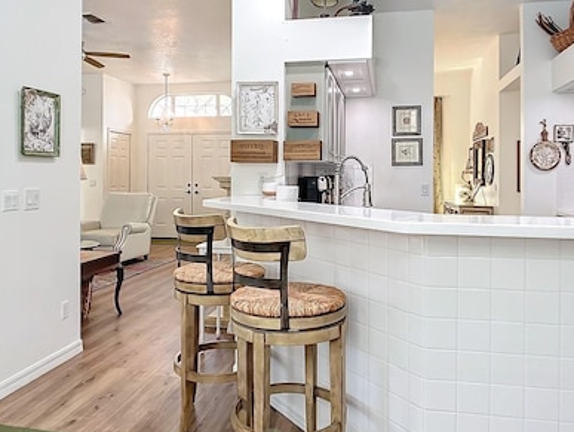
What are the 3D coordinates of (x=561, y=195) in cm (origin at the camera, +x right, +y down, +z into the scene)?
(268, -21, 493)

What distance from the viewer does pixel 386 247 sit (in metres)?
1.99

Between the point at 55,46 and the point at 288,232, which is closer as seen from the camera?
the point at 288,232

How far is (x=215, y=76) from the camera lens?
8721mm

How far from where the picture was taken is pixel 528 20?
4880 millimetres

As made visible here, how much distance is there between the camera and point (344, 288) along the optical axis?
223cm

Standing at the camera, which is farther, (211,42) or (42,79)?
(211,42)

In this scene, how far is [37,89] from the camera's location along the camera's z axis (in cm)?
298

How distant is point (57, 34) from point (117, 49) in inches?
162

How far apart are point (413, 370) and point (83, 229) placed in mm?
6347

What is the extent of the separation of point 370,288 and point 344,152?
11.8 ft

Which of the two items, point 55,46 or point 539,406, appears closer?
point 539,406

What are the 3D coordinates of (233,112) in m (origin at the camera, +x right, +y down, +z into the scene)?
(-0.42, -0.82, 3.92)

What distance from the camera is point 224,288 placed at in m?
2.45

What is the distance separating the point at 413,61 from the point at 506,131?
5.54ft

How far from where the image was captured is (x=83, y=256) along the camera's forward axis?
13.7ft

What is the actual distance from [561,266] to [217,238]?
146cm

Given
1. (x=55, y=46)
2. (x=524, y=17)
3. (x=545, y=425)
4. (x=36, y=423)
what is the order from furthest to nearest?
1. (x=524, y=17)
2. (x=55, y=46)
3. (x=36, y=423)
4. (x=545, y=425)

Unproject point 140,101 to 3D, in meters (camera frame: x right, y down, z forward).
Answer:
(-2.82, -2.21, 9.55)

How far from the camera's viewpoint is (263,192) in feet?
12.3

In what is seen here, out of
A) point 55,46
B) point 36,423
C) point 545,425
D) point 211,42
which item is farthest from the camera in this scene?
point 211,42

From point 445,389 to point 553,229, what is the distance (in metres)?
0.68

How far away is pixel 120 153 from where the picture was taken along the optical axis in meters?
9.19
